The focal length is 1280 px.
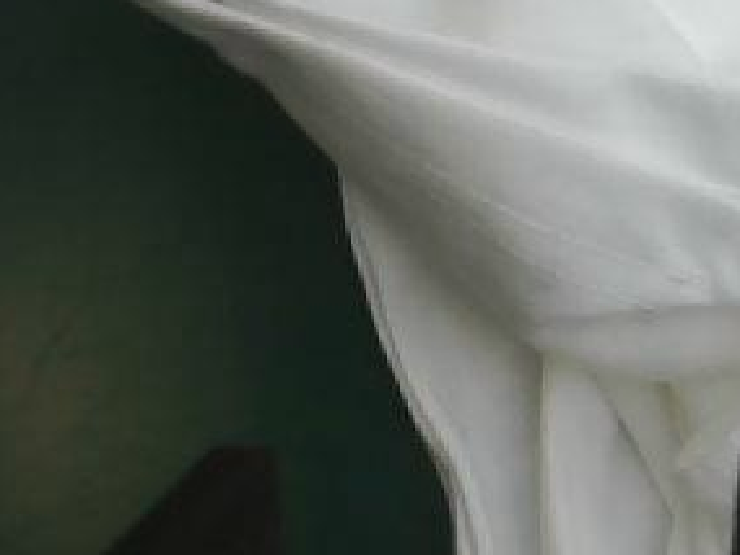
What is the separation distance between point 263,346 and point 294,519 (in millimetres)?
32

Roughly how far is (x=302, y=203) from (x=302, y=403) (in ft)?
0.12

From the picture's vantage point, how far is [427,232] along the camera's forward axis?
210 mm

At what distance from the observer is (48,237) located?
0.23 meters

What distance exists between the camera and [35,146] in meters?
0.23

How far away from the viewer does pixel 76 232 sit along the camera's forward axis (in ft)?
0.76

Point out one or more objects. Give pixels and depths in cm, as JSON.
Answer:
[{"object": "shirt", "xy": [725, 291], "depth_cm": 18.8}]

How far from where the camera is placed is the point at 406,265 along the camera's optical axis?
22.2 cm

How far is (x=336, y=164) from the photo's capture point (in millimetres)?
219

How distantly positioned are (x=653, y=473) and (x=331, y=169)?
2.99 inches

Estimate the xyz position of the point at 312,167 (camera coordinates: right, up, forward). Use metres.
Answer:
(-0.010, 0.019, 0.224)

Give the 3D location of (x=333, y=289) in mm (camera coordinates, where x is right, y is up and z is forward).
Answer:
(-6, -2, 227)

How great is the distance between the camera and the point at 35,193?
0.763 ft

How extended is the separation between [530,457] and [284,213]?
0.199 feet

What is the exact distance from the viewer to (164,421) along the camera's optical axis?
0.23 m
